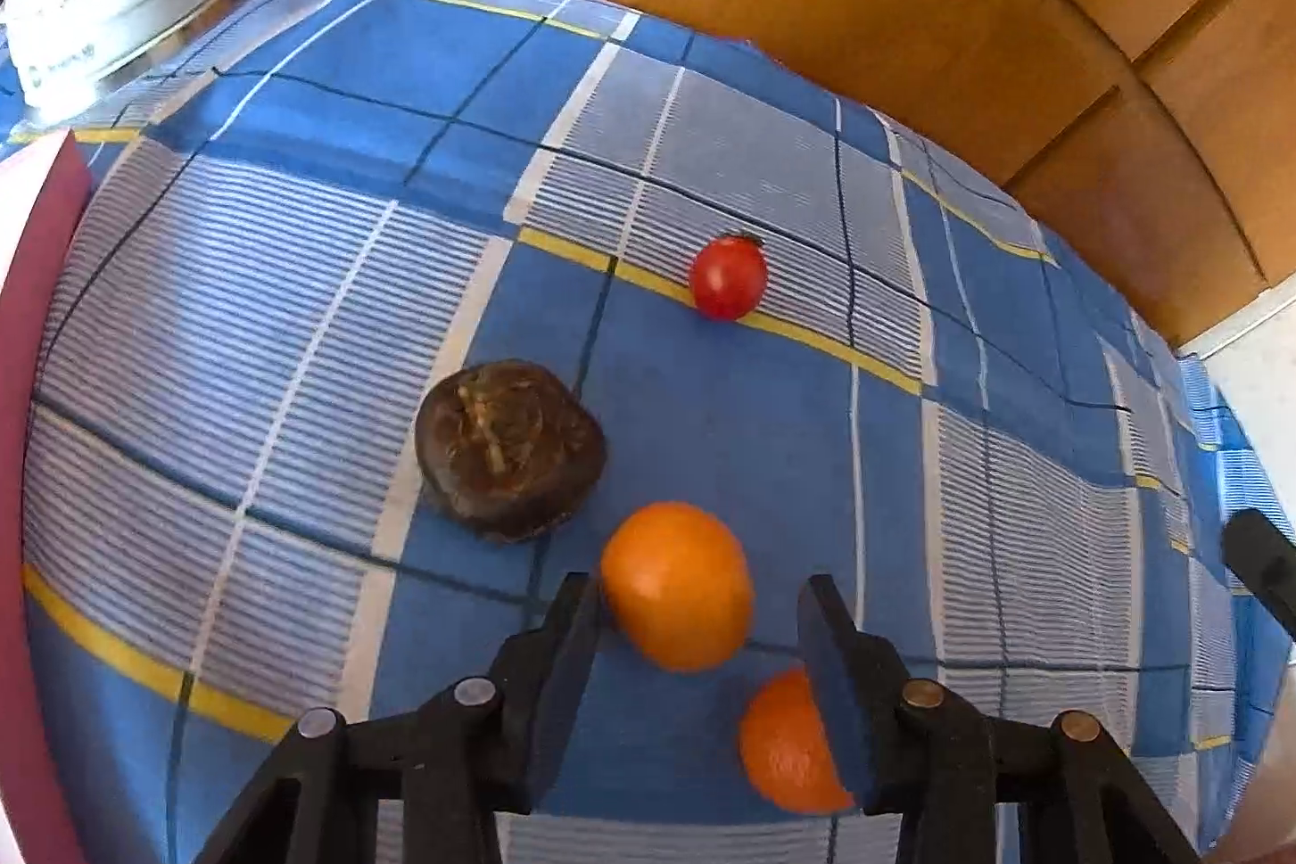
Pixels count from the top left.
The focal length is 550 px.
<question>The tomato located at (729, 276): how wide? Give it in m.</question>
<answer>Around 0.026 meters</answer>
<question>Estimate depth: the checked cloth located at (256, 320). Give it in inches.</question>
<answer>Around 4.5 inches</answer>
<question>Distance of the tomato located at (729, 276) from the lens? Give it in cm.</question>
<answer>Around 16.7 centimeters</answer>
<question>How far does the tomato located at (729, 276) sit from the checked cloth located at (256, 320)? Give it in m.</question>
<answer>Around 0.146 meters</answer>
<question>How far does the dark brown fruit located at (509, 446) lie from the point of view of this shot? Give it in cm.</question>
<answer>Around 11.5 centimeters</answer>
